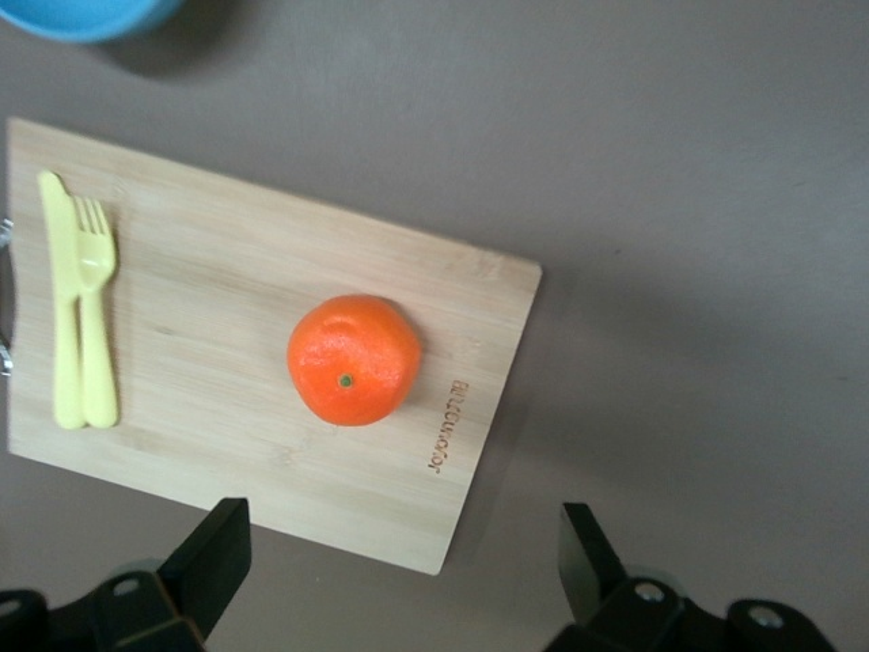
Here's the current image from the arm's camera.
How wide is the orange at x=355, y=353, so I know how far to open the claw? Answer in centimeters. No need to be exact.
7 cm.

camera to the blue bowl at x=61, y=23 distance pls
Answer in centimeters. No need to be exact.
27 cm.

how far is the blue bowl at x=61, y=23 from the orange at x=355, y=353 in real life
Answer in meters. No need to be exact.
0.23 m.

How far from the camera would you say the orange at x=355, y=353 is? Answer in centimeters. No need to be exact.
28 cm.

